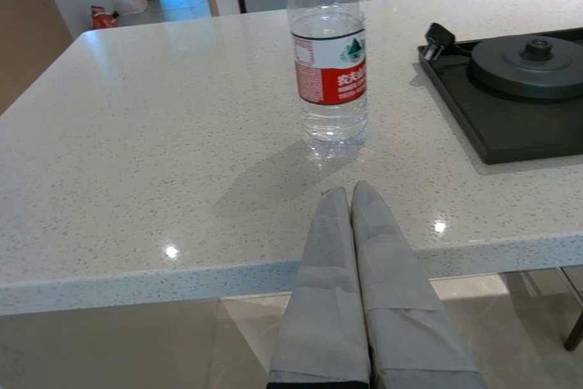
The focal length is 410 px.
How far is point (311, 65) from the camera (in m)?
0.324
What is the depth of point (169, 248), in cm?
32.9
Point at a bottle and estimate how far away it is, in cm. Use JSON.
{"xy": [326, 19], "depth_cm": 30.0}
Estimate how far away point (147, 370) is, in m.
0.800
